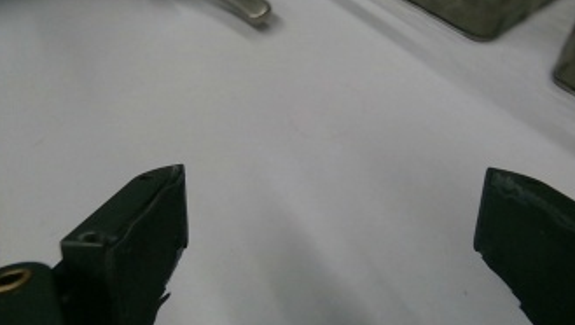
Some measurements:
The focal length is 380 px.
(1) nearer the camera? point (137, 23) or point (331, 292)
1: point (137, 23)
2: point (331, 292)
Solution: 2
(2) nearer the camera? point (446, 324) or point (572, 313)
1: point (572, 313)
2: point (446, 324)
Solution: 1
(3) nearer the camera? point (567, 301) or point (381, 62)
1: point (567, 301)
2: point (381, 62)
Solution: 1
